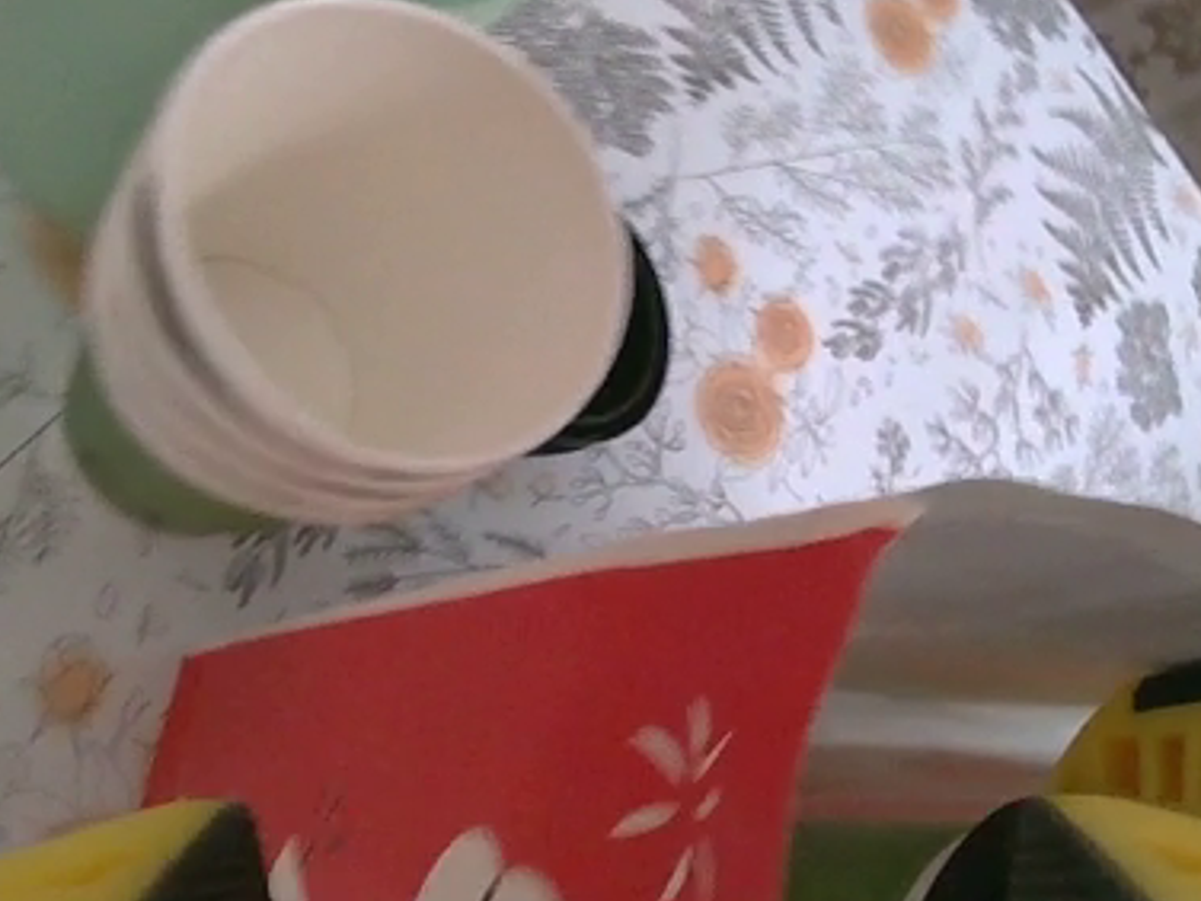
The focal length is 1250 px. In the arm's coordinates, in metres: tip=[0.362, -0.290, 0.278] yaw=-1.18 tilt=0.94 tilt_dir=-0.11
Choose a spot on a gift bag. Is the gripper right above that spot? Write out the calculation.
Gift bag: pixel (515, 781)
Where the gripper would land: (55, 845)
Error right in the picture ~ 0.020 m
Error up in the picture ~ 0.008 m
Picture right, in the arm's axes = (cos(yaw), sin(yaw)) = (cos(-1.18), sin(-1.18)) = (0.381, -0.925)
Picture up, in the arm's axes = (-sin(yaw), cos(yaw)) = (0.925, 0.381)
Move = error right * picture right + error up * picture up = 0.020 * (0.381, -0.925) + 0.008 * (0.925, 0.381) = (0.015, -0.015) m
Target = tip + move = (0.362, -0.290) + (0.015, -0.015) = (0.377, -0.305) m
Distance to move = sqrt(0.015**2 + (-0.015)**2) = 0.021 m
Lined up (within 0.02 m)? 0.021 >= 0.02, so no
